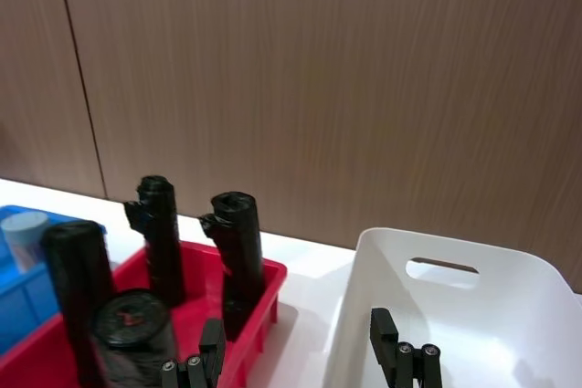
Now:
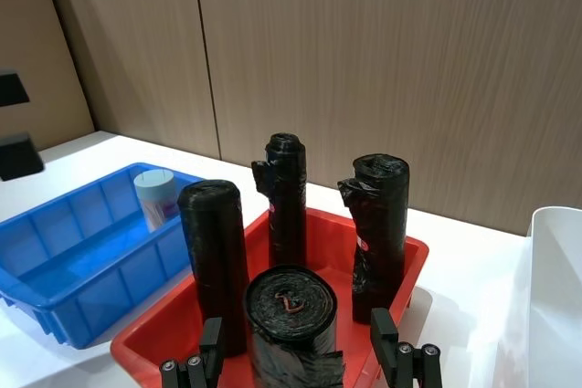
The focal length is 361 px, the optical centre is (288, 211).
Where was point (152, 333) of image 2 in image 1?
[13, 376]
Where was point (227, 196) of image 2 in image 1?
[89, 235]
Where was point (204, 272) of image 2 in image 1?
[69, 308]
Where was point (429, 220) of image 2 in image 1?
[301, 246]
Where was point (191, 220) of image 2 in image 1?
[54, 259]
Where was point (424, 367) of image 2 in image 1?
on the gripper
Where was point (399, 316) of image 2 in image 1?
[254, 329]
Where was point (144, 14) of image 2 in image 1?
[16, 55]
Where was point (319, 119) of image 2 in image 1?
[199, 159]
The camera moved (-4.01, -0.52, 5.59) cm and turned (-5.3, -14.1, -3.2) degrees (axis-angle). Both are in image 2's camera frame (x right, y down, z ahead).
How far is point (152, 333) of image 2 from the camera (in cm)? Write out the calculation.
Match in image 1: (13, 376)
Lens distortion: small
Corrected for the turn = (13, 376) rotated by (5.3, 14.1, 3.2) degrees = (133, 308)
Shift in y = 308 - 333 = -25 px
Pixels from centre = 308 - 211 = 97 px
Depth = (focal length × move down - pixels from centre × move ahead) / shift = (361 × (-0.52) - 97 × 5.59) / (-25) = (-187.72 - 542.23) / (-25) = -729.95 / (-25) = 29.2 cm
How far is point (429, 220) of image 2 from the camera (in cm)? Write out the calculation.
Match in image 1: (301, 246)
Lens distortion: small
Corrected for the turn = (301, 246) rotated by (5.3, 14.1, 3.2) degrees = (391, 216)
Shift in x = 391 - 429 = -38 px
Pixels from centre = 391 - 288 = 103 px
Depth = (focal length × move right - pixels from centre × move ahead) / shift = (361 × (-4.01) - 103 × 5.59) / (-38) = (-1447.61 - 575.77) / (-38) = -2023.38 / (-38) = 53.2 cm
